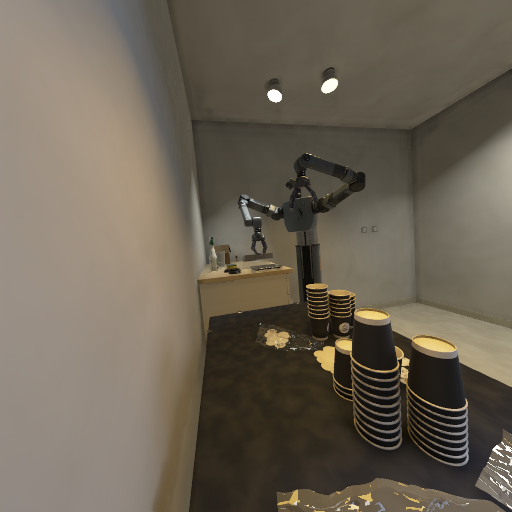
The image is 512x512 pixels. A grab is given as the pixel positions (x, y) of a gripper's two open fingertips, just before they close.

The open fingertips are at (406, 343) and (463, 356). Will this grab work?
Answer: No

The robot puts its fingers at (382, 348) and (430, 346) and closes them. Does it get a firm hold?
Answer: No

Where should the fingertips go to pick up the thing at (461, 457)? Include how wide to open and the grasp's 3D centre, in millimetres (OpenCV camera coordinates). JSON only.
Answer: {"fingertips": [[402, 354], [470, 372]], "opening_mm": 84, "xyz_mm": [309, 185, 325]}

